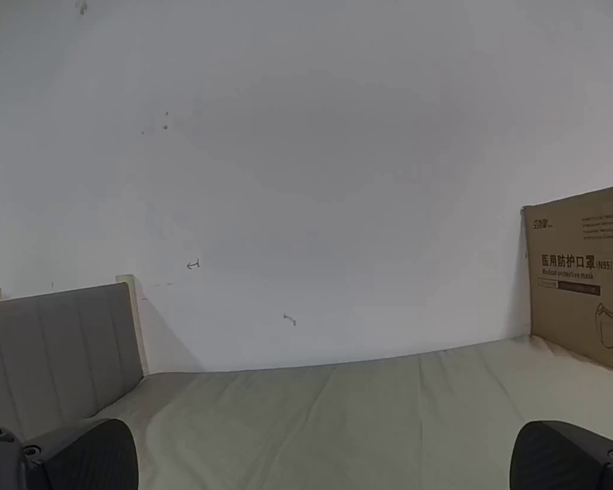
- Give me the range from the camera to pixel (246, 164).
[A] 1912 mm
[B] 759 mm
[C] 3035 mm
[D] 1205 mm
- D
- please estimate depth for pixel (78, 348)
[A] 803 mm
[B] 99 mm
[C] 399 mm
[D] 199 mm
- A
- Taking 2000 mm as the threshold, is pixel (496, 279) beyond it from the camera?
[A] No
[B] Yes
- A
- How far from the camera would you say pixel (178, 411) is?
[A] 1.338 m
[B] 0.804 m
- B
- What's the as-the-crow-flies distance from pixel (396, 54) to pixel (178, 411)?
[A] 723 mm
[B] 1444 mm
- B
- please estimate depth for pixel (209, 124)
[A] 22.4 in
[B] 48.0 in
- B
